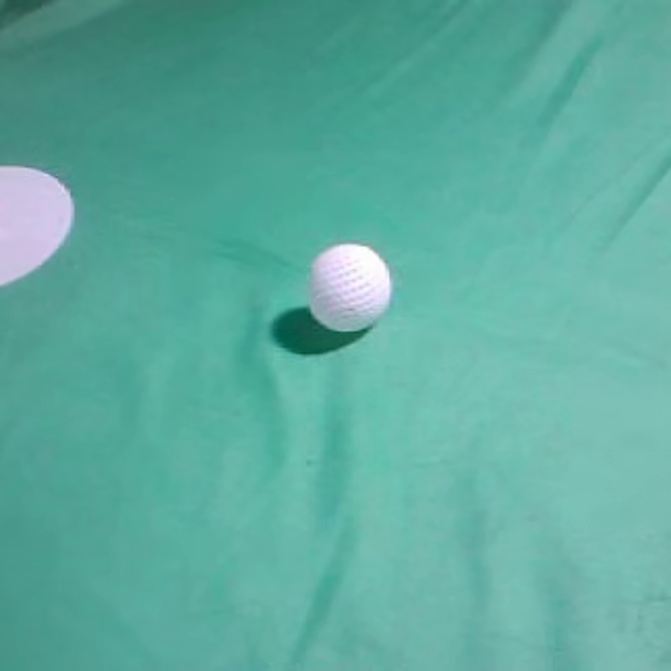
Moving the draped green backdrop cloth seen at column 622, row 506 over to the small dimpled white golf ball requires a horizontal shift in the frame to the left.
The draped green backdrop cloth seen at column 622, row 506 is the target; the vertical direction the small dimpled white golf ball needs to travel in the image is down.
